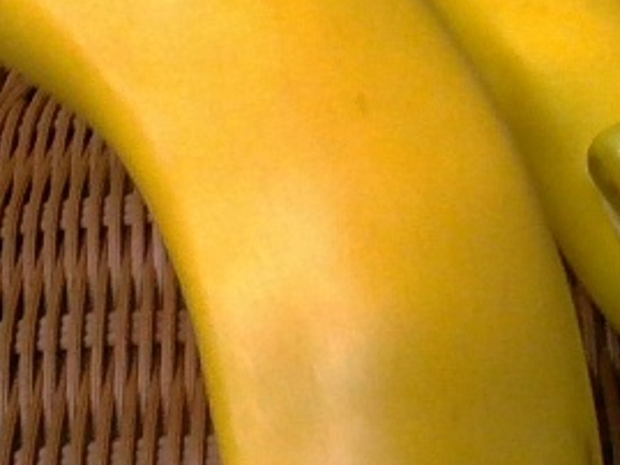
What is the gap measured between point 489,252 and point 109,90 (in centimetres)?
3.7

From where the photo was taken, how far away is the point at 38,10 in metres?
0.09

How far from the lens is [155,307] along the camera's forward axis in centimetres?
20.6

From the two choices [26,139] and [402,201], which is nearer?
[402,201]

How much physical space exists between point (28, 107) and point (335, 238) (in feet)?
0.59

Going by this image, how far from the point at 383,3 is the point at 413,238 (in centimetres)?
2.3

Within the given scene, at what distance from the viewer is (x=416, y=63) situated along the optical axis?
82 millimetres

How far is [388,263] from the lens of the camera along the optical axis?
7.5cm

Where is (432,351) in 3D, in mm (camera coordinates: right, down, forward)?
(10, 10, 73)

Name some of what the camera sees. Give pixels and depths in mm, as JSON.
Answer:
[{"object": "banana", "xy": [337, 311], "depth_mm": 74}]

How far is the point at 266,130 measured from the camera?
7.8 cm

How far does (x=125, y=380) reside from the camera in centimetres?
19.8

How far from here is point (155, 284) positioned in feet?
0.68

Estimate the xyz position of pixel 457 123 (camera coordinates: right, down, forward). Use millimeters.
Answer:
(13, -9, 81)

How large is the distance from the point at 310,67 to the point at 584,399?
3.7cm

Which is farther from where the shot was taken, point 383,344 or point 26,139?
point 26,139

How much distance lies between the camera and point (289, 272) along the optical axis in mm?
76
